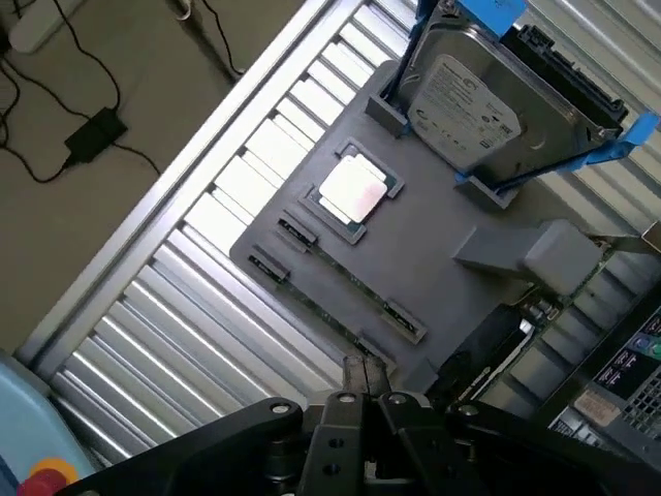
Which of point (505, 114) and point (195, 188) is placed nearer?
point (505, 114)

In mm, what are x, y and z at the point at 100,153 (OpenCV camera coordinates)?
(-663, -288, 1167)

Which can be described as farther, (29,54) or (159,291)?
(29,54)

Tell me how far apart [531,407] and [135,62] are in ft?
4.214

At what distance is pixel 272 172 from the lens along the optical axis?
0.337 meters

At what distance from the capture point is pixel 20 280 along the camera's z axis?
1192 millimetres

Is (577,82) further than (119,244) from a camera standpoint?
No

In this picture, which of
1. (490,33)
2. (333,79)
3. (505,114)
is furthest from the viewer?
(333,79)

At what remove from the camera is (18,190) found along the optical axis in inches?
46.52

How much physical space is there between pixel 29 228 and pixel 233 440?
1.400 meters

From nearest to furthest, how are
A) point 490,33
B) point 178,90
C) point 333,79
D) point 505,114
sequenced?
point 490,33 < point 505,114 < point 333,79 < point 178,90

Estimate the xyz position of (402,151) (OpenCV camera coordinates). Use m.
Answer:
(0.058, -0.081, 0.325)

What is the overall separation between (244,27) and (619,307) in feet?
3.918

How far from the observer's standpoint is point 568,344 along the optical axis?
0.339m

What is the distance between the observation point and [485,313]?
0.328 meters

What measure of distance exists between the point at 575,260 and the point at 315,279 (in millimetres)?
190

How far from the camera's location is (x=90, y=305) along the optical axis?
342 mm

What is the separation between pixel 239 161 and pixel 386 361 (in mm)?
199

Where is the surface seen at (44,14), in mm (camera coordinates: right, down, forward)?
(-814, -680, 1151)

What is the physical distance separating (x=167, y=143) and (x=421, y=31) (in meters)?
1.099

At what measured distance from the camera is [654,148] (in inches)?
13.04

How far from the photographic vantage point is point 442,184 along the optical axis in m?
0.325

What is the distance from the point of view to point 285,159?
0.333 meters
